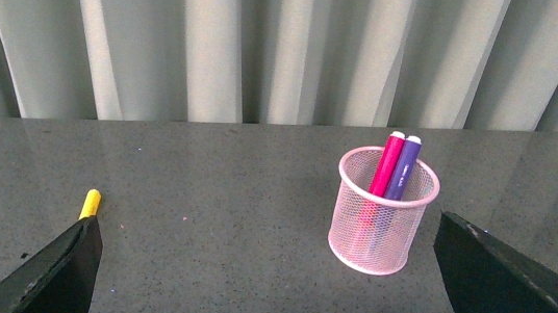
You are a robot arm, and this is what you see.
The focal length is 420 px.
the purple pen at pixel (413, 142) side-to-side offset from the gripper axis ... 154 millimetres right
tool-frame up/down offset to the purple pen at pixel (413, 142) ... 108 millimetres down
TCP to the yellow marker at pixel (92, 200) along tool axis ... 302 millimetres
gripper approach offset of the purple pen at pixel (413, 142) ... 230 millimetres
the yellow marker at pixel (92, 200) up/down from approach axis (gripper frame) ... 224 millimetres down
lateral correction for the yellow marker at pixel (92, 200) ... 160 millimetres left
